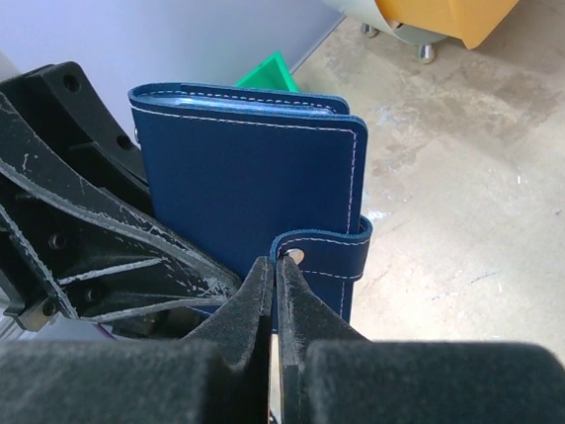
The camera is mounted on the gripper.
Query: Need the farther of point column 292, row 215 and point column 504, row 131 from the camera.
Result: point column 504, row 131
Query: Where along the depth axis is point column 354, row 159, counting from the camera? I need it in meters.
Result: 0.129 metres
Query: How far off is point column 555, row 227 from whoever took this picture? I need it in meters.
Result: 0.415 metres
Query: Find the depth of point column 239, row 247. I need it in meters.
Result: 0.163 metres
Query: Checking: how far is point column 33, row 49 from point column 504, row 131? I need it in meters.
Result: 0.622 metres
Query: the depth at point column 385, row 104? I need it in meters.
Result: 0.600 metres
Query: the camera and point column 33, row 49 more than 0.3 metres apart?
Result: yes
